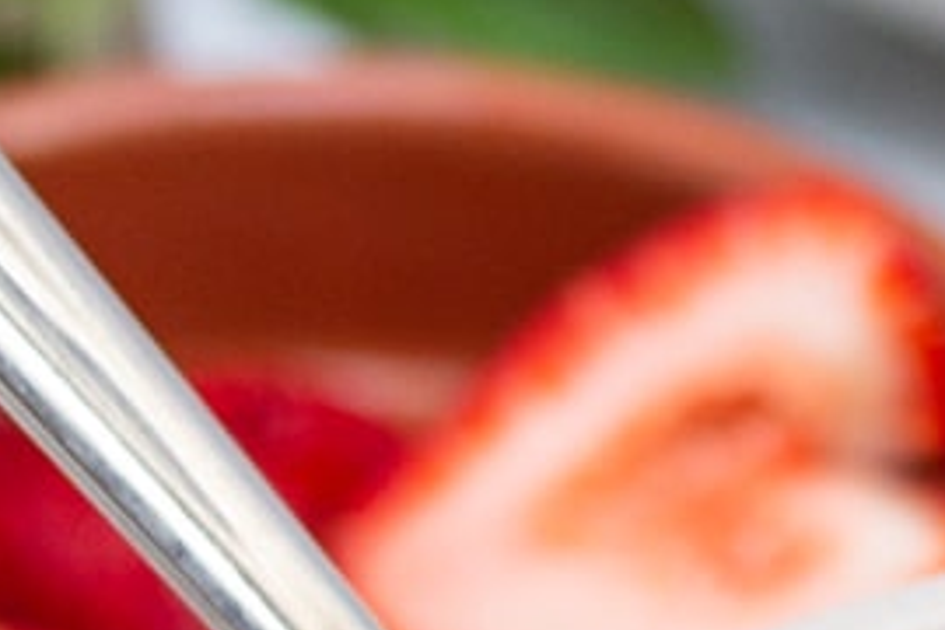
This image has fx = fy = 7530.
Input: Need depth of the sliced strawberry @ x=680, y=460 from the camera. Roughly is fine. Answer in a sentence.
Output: It's 44cm away.
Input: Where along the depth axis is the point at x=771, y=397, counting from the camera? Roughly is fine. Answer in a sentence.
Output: It's 44cm away.
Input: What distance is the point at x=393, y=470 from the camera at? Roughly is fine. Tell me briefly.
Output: Roughly 45cm from the viewpoint.
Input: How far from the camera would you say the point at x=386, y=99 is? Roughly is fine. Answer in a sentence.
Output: It's 46cm away.
